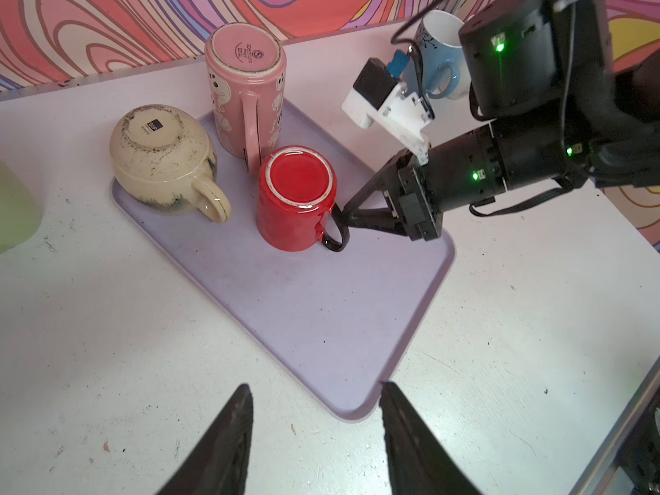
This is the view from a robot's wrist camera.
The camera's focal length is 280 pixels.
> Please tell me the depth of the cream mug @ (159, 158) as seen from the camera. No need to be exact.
Looks like 25 cm.
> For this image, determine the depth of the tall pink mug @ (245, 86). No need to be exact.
Approximately 28 cm.
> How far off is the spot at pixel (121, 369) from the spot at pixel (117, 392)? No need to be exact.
~2 cm
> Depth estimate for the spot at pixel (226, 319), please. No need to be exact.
30 cm, roughly.
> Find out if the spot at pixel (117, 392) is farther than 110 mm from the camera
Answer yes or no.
Yes.
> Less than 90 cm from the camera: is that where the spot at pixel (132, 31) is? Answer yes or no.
Yes.
